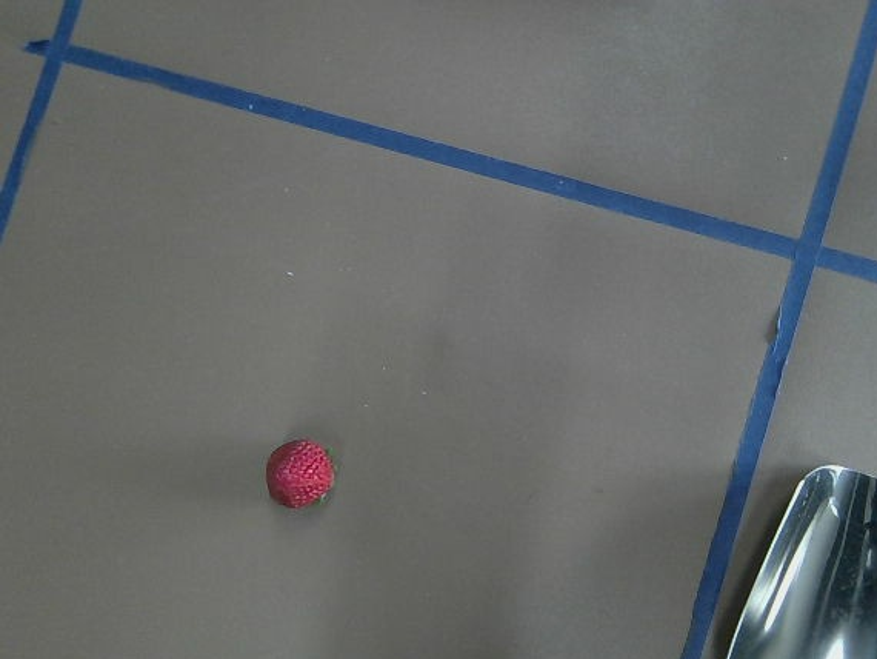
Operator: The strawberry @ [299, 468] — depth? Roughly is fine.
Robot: approx. 328mm
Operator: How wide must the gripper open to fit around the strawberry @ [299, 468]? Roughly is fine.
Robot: approx. 31mm
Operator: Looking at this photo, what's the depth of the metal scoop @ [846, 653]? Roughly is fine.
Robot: approx. 313mm
